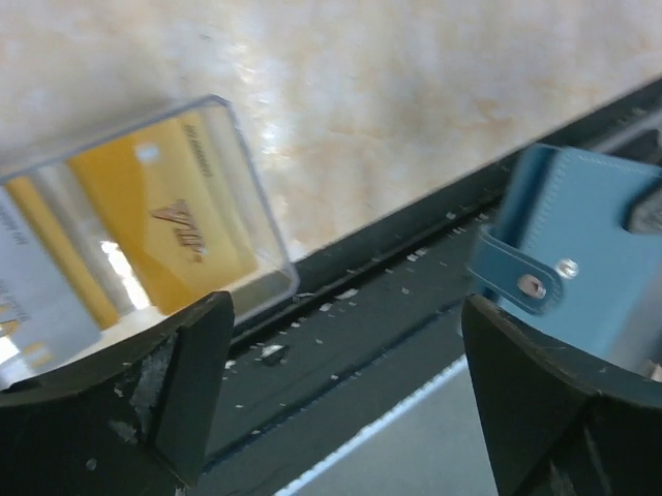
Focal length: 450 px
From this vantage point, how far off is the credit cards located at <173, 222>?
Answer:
21.2 cm
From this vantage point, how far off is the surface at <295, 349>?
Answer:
30.0 cm
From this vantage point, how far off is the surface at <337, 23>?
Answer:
25.5 cm
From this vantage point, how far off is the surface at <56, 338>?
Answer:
20.9 cm
